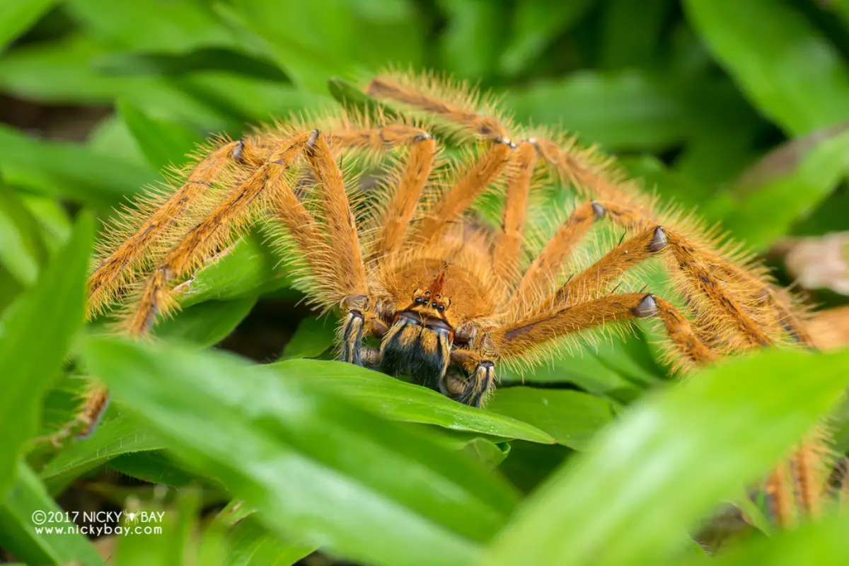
For this image, determine the depth of the broad green leaf at [405, 398]. (in cm)
Answer:
around 16.6 centimetres
